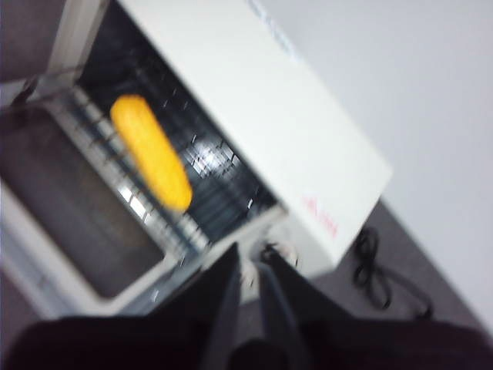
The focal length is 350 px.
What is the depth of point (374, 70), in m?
0.688
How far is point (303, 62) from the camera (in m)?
0.446
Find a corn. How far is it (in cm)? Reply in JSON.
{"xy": [150, 152], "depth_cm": 36.2}
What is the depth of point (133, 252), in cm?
41.0
